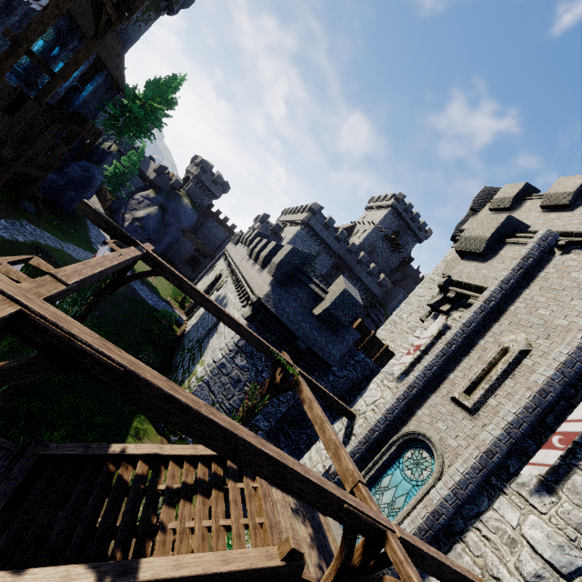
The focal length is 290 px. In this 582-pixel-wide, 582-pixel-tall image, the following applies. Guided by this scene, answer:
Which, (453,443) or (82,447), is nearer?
(82,447)

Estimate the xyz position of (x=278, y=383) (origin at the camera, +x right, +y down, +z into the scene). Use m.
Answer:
(-0.43, 3.21, 10.13)

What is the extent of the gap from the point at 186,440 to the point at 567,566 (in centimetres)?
1381

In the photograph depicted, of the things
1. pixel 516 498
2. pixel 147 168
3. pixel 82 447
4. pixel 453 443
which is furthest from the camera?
pixel 147 168

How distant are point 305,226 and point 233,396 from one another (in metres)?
37.3

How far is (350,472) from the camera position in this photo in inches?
228

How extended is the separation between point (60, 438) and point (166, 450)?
5.84 metres

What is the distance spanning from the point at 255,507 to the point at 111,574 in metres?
3.22

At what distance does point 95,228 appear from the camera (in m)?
34.4

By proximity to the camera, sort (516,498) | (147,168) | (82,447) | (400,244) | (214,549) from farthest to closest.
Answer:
(400,244)
(147,168)
(82,447)
(516,498)
(214,549)

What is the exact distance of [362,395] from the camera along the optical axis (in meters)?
12.0

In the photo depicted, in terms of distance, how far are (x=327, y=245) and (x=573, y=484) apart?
44731 millimetres

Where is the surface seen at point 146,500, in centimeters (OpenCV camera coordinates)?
(-332, 483, 671)

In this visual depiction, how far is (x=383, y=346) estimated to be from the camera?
16.0m

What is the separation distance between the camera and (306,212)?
160ft

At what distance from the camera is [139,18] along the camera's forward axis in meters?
31.3

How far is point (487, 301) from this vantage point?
9.84 m

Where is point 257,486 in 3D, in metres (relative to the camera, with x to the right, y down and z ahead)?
(-0.91, 5.32, 7.94)

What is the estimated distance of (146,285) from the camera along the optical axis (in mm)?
31781

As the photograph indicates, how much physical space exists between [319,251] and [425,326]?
3828 cm

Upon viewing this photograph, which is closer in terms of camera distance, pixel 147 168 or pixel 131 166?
pixel 131 166

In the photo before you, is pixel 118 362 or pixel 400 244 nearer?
pixel 118 362

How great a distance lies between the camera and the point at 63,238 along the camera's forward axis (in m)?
23.7
